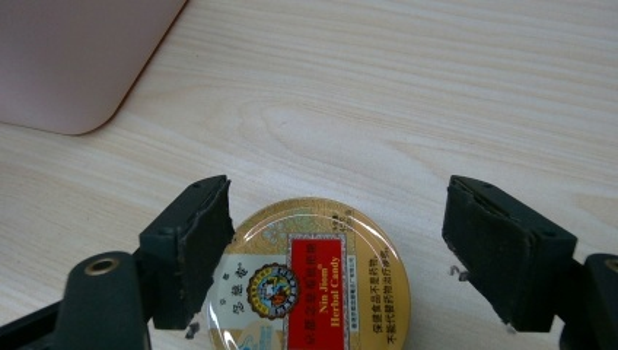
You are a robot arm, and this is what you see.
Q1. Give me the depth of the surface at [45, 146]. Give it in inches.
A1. 6.6 inches

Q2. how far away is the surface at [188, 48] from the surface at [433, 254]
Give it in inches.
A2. 7.2 inches

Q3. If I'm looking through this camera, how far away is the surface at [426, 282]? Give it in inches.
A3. 5.1 inches

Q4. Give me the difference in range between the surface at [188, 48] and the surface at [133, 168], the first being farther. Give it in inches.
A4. 1.6 inches

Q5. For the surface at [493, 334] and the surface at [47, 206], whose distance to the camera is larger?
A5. the surface at [47, 206]

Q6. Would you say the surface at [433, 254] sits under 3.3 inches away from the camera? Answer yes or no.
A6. no

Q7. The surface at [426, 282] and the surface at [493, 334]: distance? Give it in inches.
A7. 1.2 inches

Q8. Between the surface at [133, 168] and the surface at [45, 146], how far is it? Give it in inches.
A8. 2.1 inches

